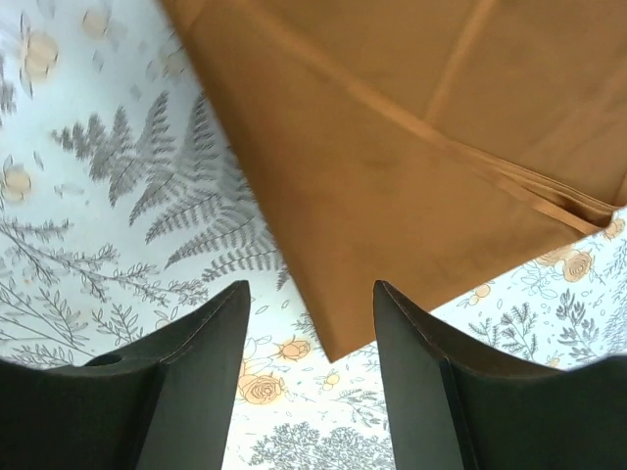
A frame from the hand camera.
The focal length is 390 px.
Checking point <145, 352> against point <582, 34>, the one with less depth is point <145, 352>.
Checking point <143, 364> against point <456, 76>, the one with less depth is point <143, 364>.
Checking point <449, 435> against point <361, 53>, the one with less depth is point <449, 435>.
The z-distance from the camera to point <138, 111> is 17.7 centimeters.
